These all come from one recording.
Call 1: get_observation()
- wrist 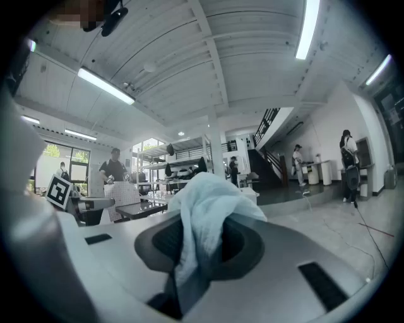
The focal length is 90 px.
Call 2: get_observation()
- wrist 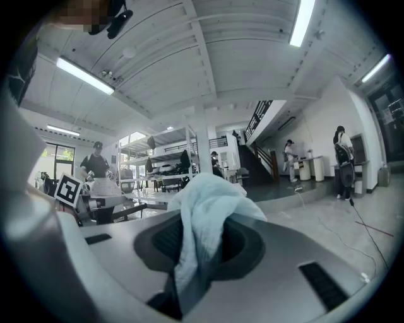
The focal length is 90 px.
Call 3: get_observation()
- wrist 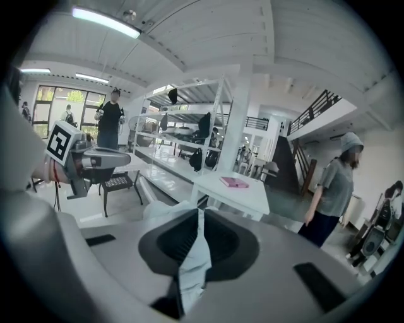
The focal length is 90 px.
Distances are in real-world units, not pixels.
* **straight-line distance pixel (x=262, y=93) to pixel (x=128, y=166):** 24.8 feet
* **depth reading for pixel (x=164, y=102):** 6.3 feet
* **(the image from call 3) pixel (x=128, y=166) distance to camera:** 3.2 feet
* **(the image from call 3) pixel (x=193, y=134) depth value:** 4.4 feet
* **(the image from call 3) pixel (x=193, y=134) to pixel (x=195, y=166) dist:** 1.7 feet
